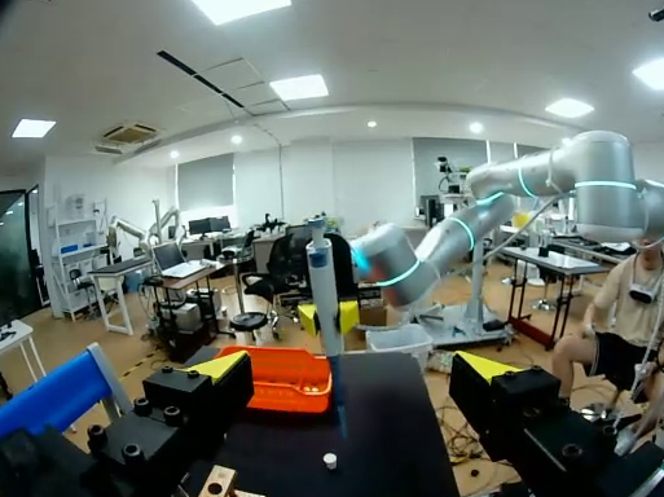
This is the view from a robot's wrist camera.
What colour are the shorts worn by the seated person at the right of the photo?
Black
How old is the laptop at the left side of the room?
The photo cannot show its age.
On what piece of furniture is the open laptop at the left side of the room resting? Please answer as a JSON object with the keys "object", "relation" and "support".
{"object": "laptop", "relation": "on", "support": "table"}
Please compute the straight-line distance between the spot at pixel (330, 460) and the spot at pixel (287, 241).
2.44m.
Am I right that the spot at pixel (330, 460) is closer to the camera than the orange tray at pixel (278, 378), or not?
Yes.
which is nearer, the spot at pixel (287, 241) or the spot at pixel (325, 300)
The spot at pixel (325, 300).
